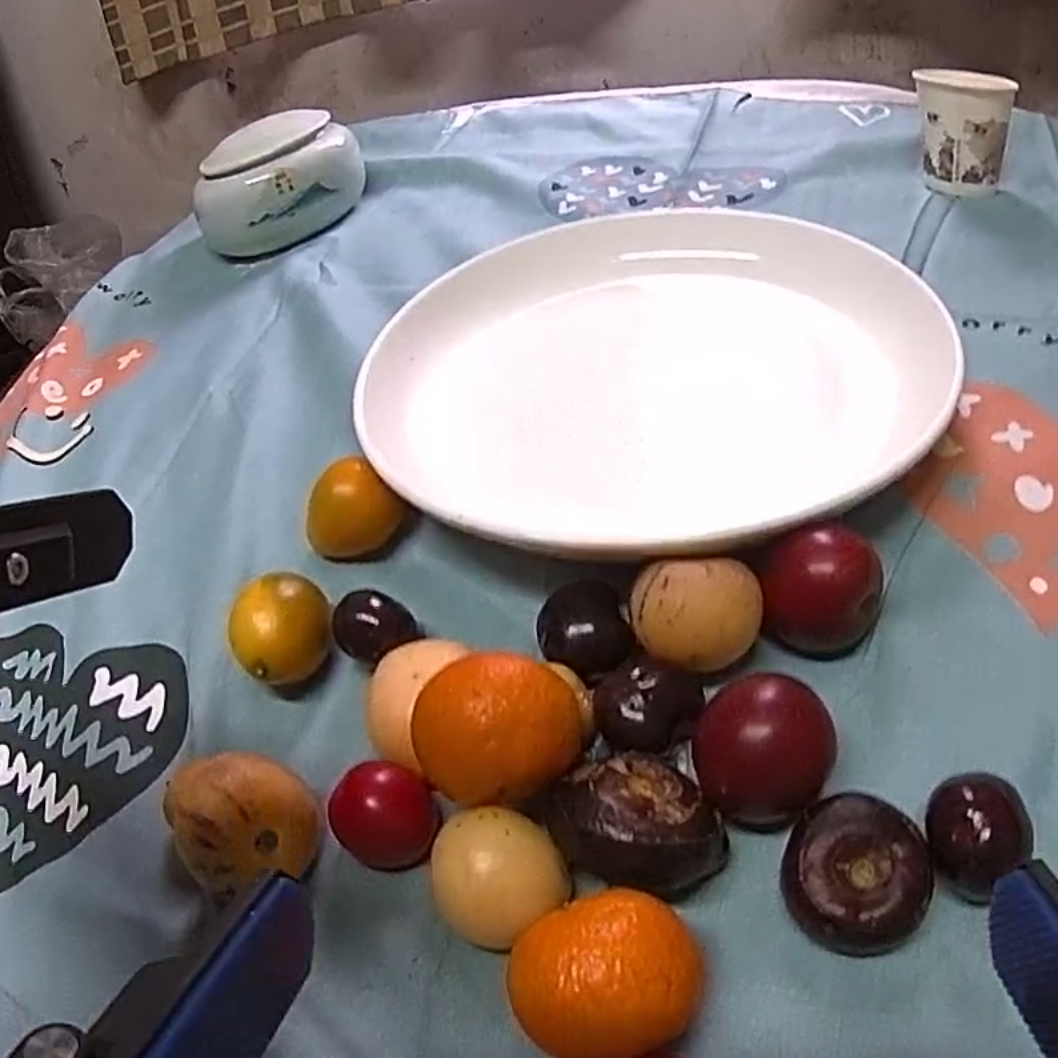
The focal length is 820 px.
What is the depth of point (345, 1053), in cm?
19.3
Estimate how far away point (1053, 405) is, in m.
0.323
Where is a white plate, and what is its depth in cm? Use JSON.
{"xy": [630, 384], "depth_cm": 34.8}
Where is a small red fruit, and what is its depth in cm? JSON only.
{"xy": [822, 582], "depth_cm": 24.3}
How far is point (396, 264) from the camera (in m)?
0.463
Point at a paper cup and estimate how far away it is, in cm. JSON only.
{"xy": [964, 108], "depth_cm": 41.4}
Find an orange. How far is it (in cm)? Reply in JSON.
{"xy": [608, 974], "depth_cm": 17.0}
